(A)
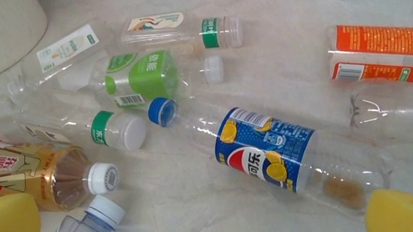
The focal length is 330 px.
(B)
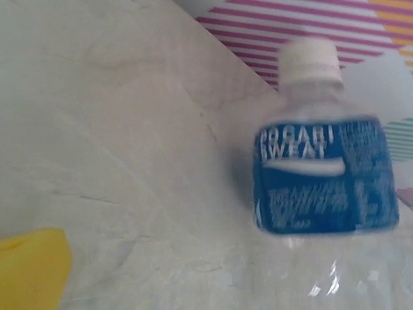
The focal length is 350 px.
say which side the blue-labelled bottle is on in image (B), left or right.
right
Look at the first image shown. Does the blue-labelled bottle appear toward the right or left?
right
